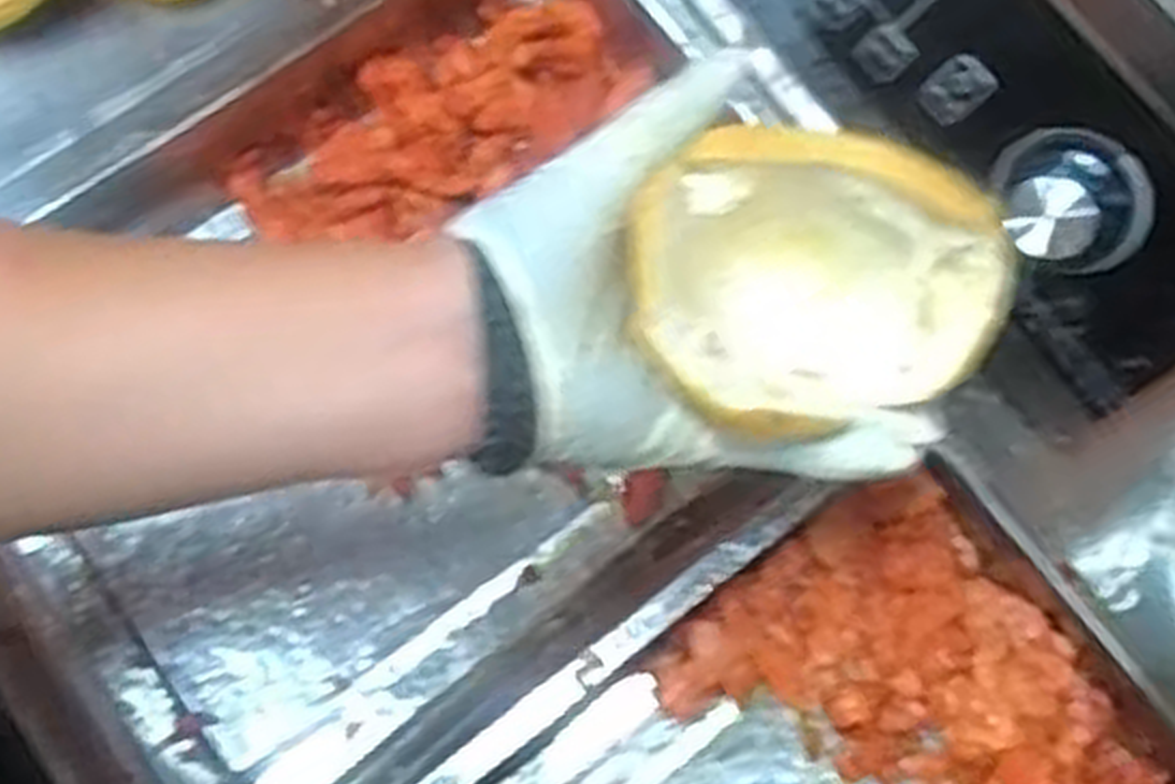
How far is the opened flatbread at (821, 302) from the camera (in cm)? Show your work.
Edge pixels: (625, 282), (1017, 282)
True size ≈ 11.8 cm
Size in the image = 1017 - 625 = 392 px
Focal length ≈ 1390 px
Depth = focal length · true size / size in the image = 1390 · 11.8 / 392 = 41.8 cm
